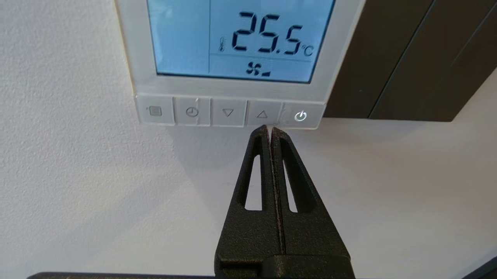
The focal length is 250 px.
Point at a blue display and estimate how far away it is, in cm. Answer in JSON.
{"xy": [228, 39], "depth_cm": 9.2}
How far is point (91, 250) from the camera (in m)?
0.199
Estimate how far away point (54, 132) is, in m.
0.130
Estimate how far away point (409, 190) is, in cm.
20.4
